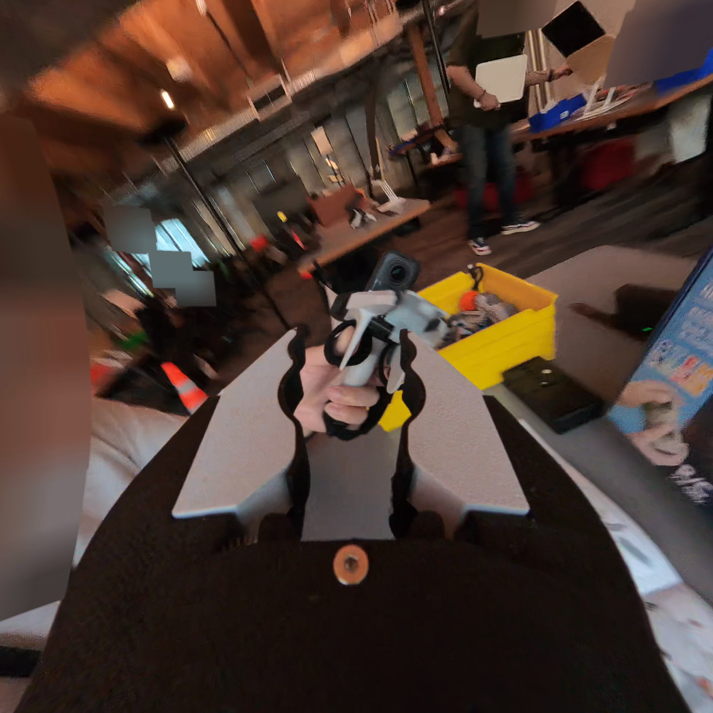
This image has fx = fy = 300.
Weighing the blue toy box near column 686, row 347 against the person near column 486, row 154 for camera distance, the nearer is the blue toy box.
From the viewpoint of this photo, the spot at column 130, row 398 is 259 cm away.
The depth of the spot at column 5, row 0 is 177 cm.
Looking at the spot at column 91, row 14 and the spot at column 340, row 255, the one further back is the spot at column 91, row 14.
